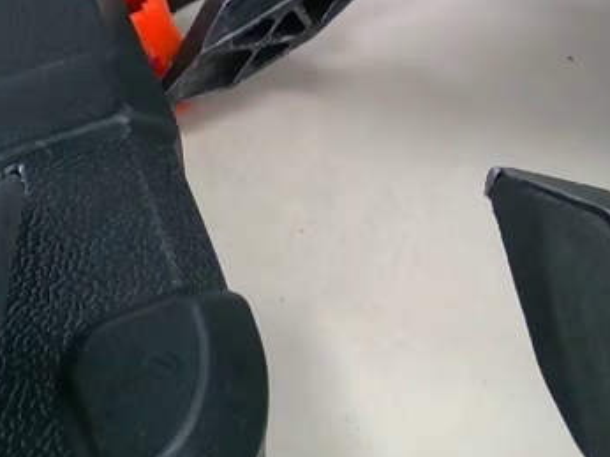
The Euclidean distance from the latch at 156,20 to pixel 41,297 measures 0.087m.
From where the picture was taken, the latch at 156,20 is about 0.159m away.
Pixel 593,36 lies at roughly 0.239m from the camera.
Relative to the camera, pixel 41,297 sits at a depth of 0.096m.
Relative to the camera, pixel 522,62 is deeper than pixel 99,164 by 0.118m.
Of pixel 247,103 and pixel 90,120, the more remote from the camera is pixel 247,103.
